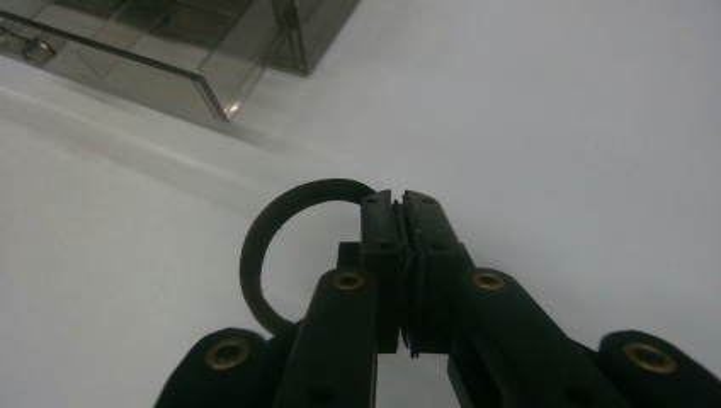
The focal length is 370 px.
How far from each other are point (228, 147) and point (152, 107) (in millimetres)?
62

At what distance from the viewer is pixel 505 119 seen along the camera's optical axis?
22.1cm

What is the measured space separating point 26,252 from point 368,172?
0.179 metres

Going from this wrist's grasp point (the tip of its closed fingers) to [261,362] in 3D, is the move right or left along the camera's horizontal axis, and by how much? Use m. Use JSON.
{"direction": "left", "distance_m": 0.024}

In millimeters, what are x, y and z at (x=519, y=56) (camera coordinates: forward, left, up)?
(246, -107, 98)

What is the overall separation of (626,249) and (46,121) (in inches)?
13.20

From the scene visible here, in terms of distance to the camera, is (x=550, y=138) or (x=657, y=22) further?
(x=657, y=22)

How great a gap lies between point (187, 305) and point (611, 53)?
30.0cm

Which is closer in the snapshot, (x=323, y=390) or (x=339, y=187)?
(x=323, y=390)

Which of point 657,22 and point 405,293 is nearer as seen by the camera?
point 405,293

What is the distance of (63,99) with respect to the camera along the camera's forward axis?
0.234 metres

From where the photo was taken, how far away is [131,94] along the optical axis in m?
0.235

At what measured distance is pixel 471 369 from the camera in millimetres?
70

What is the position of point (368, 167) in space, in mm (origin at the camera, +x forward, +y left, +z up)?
(206, -5, 20)

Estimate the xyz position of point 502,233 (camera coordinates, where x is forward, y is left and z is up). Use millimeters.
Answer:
(187, -72, -15)

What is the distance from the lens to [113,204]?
0.198 meters

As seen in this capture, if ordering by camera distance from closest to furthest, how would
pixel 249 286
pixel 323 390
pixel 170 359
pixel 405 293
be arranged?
pixel 323 390, pixel 405 293, pixel 249 286, pixel 170 359

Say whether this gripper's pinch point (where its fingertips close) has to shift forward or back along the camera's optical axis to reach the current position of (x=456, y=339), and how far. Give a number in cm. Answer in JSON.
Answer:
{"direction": "back", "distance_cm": 3.6}

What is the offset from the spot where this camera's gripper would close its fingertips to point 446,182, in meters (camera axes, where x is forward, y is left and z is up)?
(0.089, -0.038, 0.018)

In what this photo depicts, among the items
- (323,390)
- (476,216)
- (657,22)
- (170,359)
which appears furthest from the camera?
(657,22)

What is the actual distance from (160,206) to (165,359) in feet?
0.257

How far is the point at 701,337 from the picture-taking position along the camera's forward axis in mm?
162

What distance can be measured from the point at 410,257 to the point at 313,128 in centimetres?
15.4

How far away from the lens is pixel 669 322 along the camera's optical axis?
166mm

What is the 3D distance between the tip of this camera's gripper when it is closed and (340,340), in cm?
5.8

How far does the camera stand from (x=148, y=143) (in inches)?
8.50

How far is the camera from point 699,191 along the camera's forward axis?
197mm
